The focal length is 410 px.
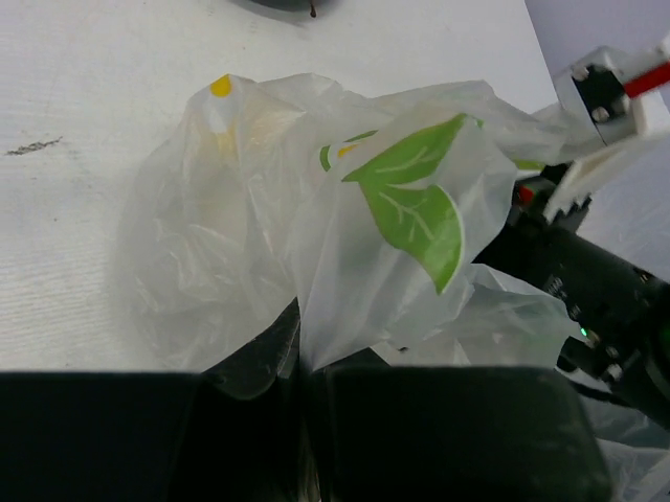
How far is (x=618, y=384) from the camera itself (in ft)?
0.583

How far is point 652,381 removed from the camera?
0.168m

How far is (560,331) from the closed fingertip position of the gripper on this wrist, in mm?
119

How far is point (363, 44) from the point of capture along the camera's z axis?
1.348 ft

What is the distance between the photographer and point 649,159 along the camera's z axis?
0.592m

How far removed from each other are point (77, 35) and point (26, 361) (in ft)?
0.668

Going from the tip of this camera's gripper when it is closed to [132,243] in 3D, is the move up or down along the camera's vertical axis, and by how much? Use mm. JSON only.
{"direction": "up", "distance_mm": 26}

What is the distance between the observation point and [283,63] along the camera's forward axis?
0.348 metres

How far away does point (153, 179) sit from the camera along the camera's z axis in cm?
26.0

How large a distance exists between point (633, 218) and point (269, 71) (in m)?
0.595

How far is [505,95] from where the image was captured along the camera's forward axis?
21.33 inches

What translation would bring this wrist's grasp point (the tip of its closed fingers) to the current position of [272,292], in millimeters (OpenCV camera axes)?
(-30, 4, 99)

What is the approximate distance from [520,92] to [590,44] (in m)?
0.171

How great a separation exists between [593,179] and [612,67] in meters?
0.048

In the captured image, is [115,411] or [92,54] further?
[92,54]

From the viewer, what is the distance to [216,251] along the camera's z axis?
0.820 ft

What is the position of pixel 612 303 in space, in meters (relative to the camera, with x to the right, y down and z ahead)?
(0.122, 0.020, 0.176)

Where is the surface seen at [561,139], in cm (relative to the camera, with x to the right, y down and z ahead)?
(9.7, -5.0, 17.0)

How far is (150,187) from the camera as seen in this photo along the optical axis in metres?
0.258

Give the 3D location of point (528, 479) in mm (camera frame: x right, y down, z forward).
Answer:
(14, 15, 28)

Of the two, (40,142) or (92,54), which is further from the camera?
(92,54)

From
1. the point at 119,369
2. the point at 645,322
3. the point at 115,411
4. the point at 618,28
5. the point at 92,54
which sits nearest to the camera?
the point at 115,411

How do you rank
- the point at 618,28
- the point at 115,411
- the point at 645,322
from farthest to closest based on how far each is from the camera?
the point at 618,28, the point at 645,322, the point at 115,411

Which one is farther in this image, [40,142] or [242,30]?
[242,30]

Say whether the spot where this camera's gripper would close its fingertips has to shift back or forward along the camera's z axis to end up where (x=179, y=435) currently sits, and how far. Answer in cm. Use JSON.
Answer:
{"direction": "back", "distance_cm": 11.2}

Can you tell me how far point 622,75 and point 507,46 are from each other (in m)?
0.509

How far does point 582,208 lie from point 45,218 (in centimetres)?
29.0
